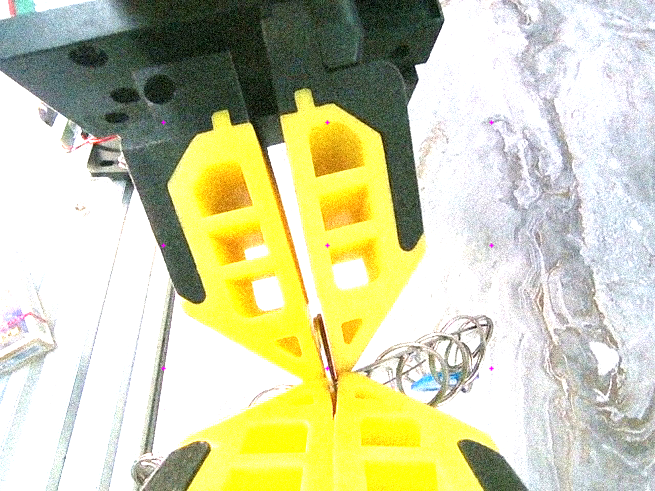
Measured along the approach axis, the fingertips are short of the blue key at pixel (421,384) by 0.119 m.
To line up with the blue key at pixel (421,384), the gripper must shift right.
